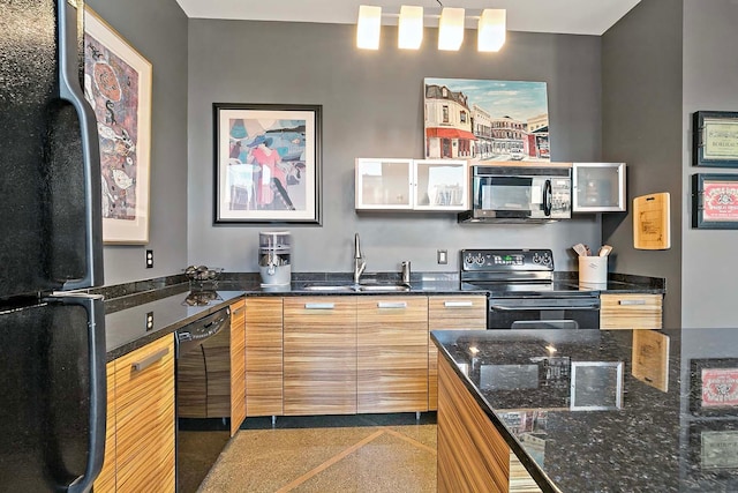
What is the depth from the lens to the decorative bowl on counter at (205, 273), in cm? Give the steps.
Edge pixels: (184, 272), (222, 272)
Actual size across the line of sight: about 26.9 cm
Size in the image = 222 - 184 = 38 px
Focal length: about 380 px
Depth = focal length * actual size / size in the image = 380 * 26.9 / 38 = 269.0 cm
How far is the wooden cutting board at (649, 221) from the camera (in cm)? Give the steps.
Edge pixels: (651, 193), (651, 250)
Actual size across the line of sight: about 38.4 cm
Size in the image = 250 - 193 = 57 px
Depth = focal length * actual size / size in the image = 380 * 38.4 / 57 = 256.0 cm
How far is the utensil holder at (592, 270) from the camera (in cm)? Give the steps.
Edge pixels: (578, 270), (607, 270)
Actual size across the line of sight: about 22.6 cm
Size in the image = 607 - 578 = 29 px
Depth = focal length * actual size / size in the image = 380 * 22.6 / 29 = 296.1 cm
